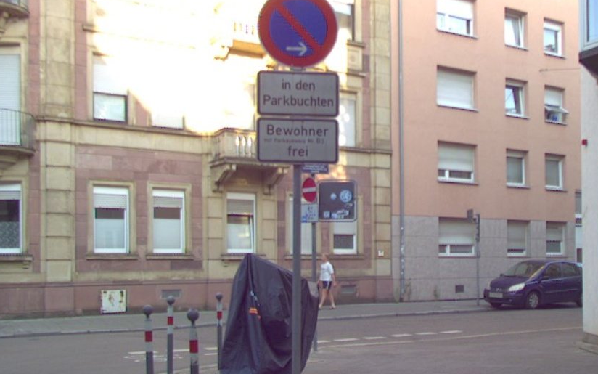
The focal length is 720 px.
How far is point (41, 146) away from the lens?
19521mm

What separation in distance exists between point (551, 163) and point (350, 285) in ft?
38.9

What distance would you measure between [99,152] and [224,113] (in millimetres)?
3951

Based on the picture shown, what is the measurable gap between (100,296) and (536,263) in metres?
14.3

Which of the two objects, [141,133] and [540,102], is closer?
[141,133]

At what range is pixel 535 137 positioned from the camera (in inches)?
1146

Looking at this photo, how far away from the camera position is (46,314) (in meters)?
19.0

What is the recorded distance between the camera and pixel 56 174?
19.5m

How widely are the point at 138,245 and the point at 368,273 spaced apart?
7.98 m

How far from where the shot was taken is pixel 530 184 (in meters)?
28.7

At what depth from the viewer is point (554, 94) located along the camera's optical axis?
30.2 m

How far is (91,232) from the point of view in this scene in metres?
20.0

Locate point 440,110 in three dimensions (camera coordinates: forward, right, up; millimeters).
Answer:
(26626, 5206, 2688)

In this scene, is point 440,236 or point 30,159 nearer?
point 30,159

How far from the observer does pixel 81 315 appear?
19462mm

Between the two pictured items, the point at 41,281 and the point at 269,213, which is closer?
the point at 41,281

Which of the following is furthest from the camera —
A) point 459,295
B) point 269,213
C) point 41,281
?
point 459,295

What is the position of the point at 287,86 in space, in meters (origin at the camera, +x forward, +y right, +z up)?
(5.22, -0.08, 0.69)

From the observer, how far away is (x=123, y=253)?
20.6m

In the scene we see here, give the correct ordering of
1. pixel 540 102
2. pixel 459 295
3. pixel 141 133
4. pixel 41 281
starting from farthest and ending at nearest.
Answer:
pixel 540 102 > pixel 459 295 > pixel 141 133 > pixel 41 281

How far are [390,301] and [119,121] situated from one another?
10.6 m

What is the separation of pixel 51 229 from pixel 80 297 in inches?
75.5

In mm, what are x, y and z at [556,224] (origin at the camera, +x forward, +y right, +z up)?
(29595, 10720, -1514)
